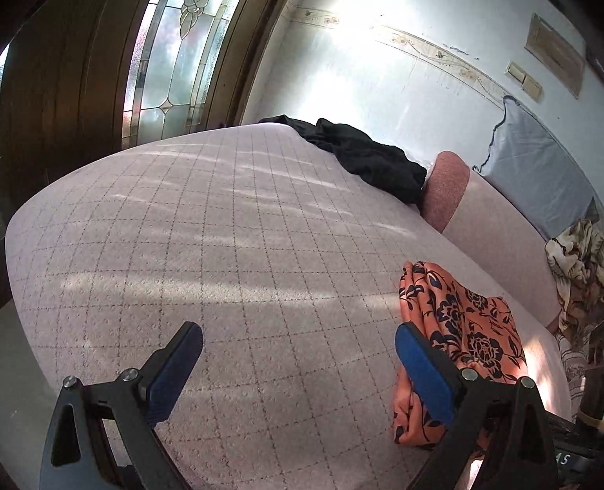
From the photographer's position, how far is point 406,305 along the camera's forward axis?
0.259 metres

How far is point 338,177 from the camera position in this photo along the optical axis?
51.1 cm

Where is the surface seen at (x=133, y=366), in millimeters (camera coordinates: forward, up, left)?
(118, -81, 115)

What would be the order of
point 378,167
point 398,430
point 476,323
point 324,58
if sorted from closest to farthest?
point 398,430 < point 476,323 < point 378,167 < point 324,58

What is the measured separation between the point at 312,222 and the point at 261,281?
14.5 cm

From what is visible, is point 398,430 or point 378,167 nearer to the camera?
point 398,430

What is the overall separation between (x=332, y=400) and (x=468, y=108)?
995 mm

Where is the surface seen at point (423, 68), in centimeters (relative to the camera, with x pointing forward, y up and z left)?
(64.0, 67.6, -45.9)

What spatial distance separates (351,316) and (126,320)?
0.664ft

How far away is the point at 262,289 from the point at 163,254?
0.322 feet

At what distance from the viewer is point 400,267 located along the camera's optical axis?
1.117 ft

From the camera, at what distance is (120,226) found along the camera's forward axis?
0.639 feet

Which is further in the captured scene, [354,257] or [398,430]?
[354,257]

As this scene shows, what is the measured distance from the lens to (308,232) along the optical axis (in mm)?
314

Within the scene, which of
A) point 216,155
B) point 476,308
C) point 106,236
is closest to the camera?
point 106,236

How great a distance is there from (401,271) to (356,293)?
11.6 centimetres

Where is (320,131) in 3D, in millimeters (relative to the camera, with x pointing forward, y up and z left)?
(657, 339, -57)

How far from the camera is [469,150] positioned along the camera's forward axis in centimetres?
70.1

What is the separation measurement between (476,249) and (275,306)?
2.108 ft

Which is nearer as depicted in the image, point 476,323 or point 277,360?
point 277,360

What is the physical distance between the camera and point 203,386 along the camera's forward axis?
12.8 centimetres

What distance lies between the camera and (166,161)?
322 mm

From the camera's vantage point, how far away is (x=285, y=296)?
21.5cm
